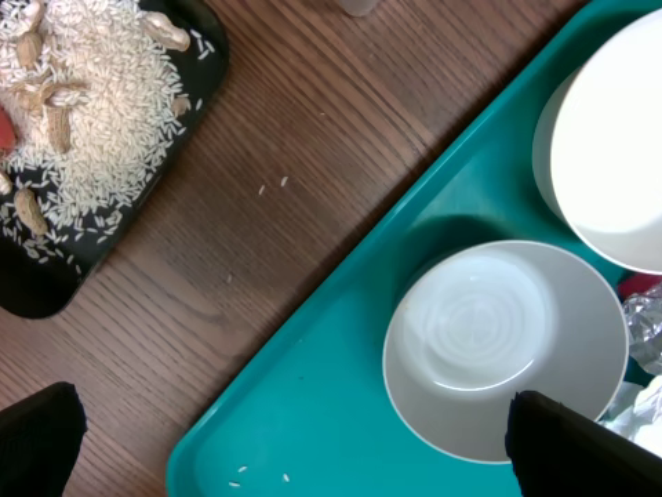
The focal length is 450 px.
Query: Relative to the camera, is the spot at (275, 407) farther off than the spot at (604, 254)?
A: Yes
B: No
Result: A
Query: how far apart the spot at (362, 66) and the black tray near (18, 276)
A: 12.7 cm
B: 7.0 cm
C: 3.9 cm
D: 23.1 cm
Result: D
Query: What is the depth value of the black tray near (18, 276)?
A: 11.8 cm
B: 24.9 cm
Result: B
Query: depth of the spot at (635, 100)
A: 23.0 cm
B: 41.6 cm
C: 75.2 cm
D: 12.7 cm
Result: A
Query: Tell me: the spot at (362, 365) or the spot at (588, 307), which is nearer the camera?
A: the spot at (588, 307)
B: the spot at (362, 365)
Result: A
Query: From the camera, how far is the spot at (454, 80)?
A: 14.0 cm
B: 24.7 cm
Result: B
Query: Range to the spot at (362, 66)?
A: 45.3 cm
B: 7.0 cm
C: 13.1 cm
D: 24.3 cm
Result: D
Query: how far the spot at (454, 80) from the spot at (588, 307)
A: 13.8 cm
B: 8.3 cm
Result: A
